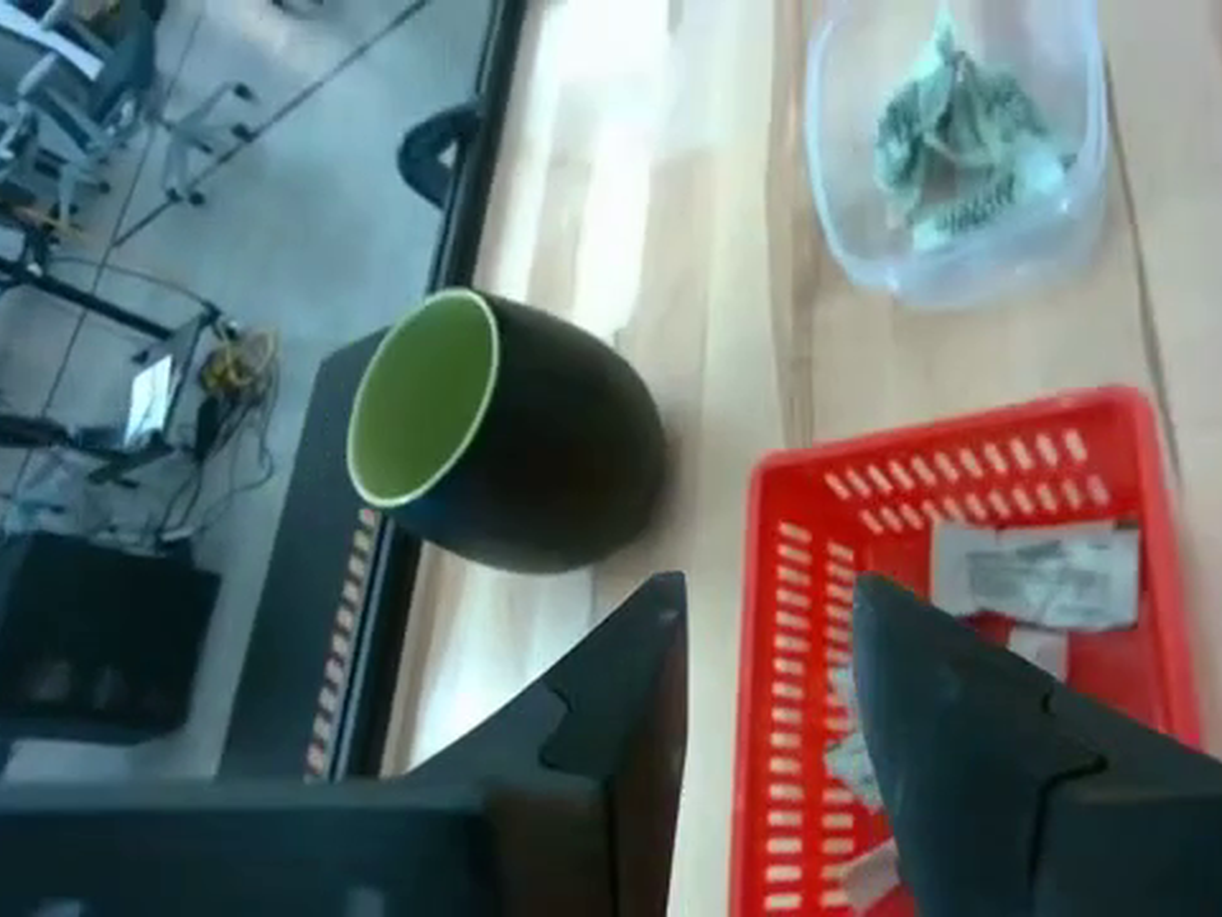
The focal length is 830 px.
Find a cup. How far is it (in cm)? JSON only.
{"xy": [505, 449], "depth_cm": 27.8}
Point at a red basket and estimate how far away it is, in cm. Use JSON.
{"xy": [1042, 462], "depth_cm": 22.6}
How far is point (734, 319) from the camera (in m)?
0.364
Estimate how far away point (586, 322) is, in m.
0.426
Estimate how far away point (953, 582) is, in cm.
25.3
